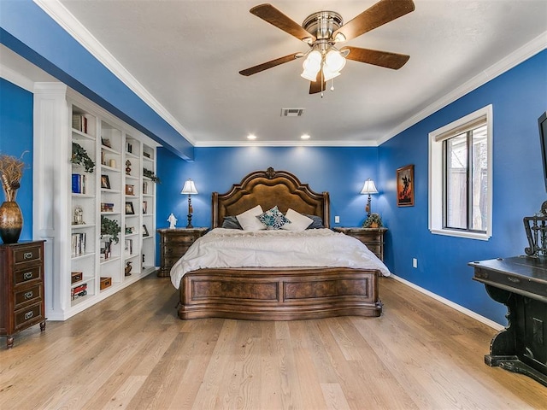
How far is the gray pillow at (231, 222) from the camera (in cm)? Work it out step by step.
Edges: (221, 226), (242, 228)
Real size ≈ 36.6 cm
Size in pixels = sqrt((242 - 221)^2 + (228 - 226)^2) = 21 px
Focal length ≈ 310 px
Depth = focal length * real size / size in pixels = 310 * 36.6 / 21 = 540.3 cm
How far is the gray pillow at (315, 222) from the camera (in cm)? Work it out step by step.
Edges: (308, 227), (324, 227)
Real size ≈ 28.9 cm
Size in pixels = 324 - 308 = 16 px
Depth = focal length * real size / size in pixels = 310 * 28.9 / 16 = 559.9 cm
